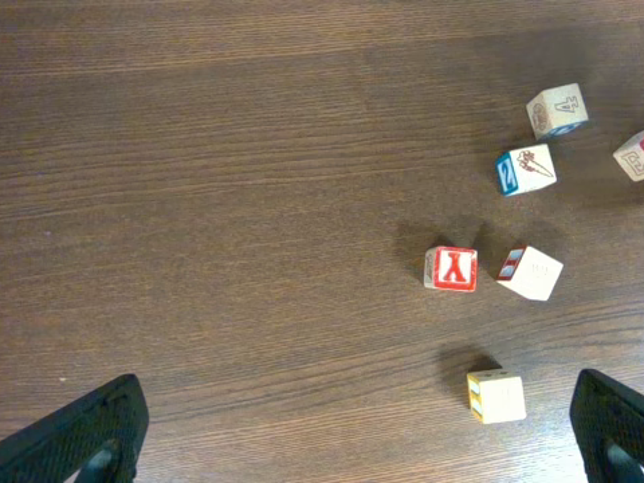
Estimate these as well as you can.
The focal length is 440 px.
left or right of the gripper, the pale block at (497,395)?
Answer: right
Quick one: fingertip distance to the red-faced cube at (451,262)?
Answer: about 22.7 cm
distance from camera to the pale block at (497,395)?
Answer: about 30.5 cm
